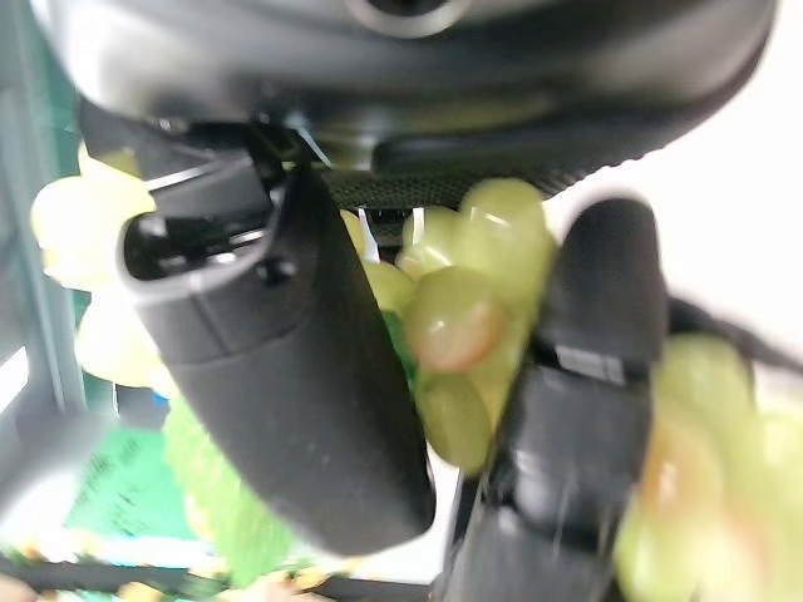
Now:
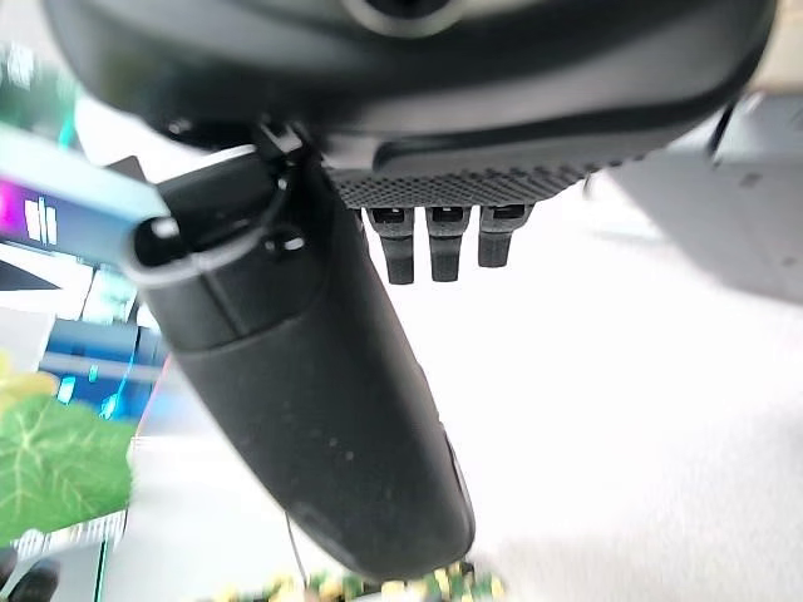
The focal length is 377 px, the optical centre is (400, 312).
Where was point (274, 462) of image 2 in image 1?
on the gripper
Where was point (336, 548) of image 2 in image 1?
on the gripper
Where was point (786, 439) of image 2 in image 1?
out of view
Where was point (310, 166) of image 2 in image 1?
on the gripper
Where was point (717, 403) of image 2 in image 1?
out of view
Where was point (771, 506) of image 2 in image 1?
out of view
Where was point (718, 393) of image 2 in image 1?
out of view
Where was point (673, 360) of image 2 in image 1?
out of view
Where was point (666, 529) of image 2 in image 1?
out of view
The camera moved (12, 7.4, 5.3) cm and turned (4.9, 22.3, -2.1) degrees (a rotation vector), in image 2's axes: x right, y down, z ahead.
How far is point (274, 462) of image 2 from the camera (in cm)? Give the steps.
Same point in image 1: it moves with the camera, so can't triangulate
Depth by eye: about 7.1 cm
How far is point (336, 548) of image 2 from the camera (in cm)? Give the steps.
Same point in image 1: it moves with the camera, so can't triangulate
Depth by eye: about 8.5 cm
